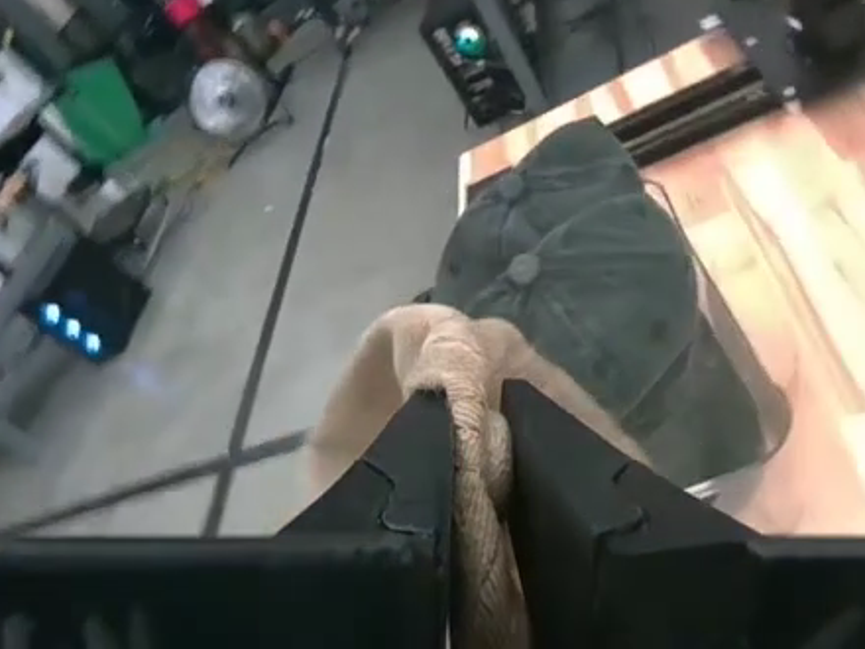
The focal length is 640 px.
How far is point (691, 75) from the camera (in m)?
0.667
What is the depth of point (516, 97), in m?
2.428
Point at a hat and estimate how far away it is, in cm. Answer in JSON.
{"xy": [567, 262], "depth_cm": 32.5}
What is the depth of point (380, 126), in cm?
314.8
